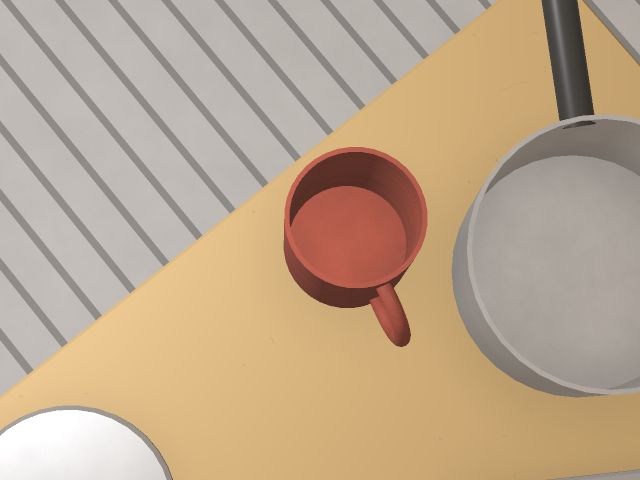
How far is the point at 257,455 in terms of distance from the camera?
0.901m

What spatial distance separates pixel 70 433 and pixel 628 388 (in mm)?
350

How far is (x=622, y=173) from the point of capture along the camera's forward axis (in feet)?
3.060

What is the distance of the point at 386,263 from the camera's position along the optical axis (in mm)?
918

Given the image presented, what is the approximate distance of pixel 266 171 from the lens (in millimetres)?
1562

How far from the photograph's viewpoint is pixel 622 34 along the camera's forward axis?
1.599 metres

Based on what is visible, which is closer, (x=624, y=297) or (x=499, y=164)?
(x=499, y=164)

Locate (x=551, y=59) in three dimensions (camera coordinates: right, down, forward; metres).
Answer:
(0.142, -0.111, 0.852)

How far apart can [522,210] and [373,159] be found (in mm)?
141

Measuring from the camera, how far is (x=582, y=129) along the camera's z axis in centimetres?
86.6

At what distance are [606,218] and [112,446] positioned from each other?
35.8cm

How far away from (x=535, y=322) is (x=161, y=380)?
249 mm

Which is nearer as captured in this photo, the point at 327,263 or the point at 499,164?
the point at 499,164

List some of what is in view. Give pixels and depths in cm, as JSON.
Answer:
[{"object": "mug", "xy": [355, 232], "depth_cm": 92.1}]

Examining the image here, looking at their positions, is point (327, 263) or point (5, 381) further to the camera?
point (5, 381)

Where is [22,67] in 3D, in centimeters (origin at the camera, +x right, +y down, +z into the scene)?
(-33.7, -19.5, 157.2)

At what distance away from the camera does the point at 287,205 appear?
32.12 inches

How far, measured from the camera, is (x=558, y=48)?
845mm
